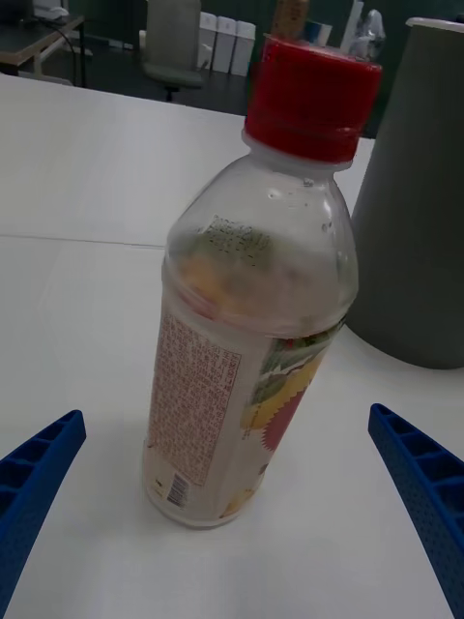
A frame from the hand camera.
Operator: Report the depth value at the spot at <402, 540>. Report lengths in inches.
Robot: 8.5 in
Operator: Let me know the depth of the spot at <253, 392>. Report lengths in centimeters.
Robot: 13.1 cm
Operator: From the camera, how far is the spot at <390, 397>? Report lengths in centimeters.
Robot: 30.1 cm
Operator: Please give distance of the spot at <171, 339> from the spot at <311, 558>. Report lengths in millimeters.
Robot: 152 mm
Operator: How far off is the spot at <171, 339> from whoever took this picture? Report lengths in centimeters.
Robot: 13.4 cm
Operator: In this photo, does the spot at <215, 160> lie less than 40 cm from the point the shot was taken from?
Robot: No
